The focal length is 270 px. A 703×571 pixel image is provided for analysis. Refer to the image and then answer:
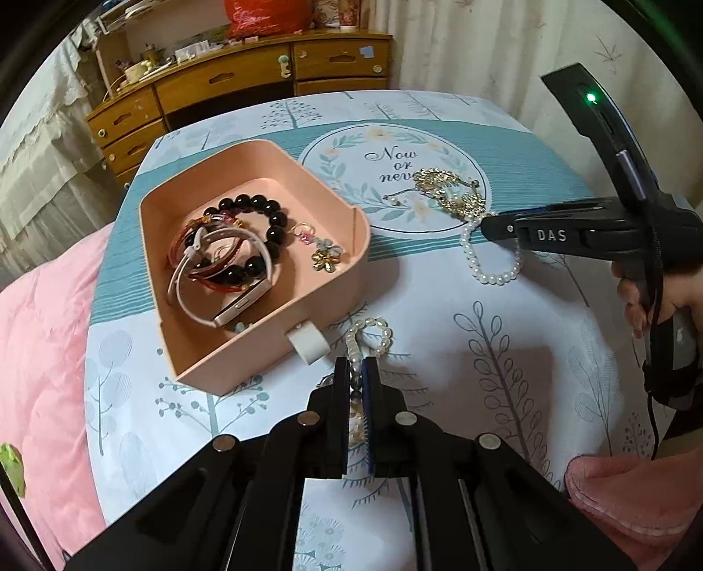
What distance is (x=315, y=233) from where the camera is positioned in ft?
0.67

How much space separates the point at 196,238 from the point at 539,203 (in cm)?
33.4

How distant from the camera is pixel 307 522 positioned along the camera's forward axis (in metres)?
0.11

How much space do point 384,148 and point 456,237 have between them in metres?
0.14

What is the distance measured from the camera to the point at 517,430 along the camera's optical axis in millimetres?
136

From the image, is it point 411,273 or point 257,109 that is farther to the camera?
point 257,109

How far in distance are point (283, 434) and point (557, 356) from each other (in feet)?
0.65

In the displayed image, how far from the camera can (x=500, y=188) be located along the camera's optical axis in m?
0.25

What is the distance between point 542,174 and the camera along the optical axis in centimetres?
27.5

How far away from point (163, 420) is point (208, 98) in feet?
3.30

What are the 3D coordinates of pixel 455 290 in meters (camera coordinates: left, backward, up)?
(-0.076, -0.184, 0.005)

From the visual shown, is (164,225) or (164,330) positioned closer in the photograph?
(164,330)

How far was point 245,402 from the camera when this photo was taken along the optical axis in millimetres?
146

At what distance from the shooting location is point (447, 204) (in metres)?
0.23

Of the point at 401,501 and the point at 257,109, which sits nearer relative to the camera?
the point at 401,501

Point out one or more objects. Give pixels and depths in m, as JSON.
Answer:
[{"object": "pink tray", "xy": [264, 352], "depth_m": 0.139}, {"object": "white watch", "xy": [229, 286], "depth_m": 0.173}, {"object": "tabletop", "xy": [505, 334], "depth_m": 0.168}]

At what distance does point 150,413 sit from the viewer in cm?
13.6

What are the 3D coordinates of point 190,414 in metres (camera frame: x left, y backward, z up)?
(0.102, -0.139, -0.074)
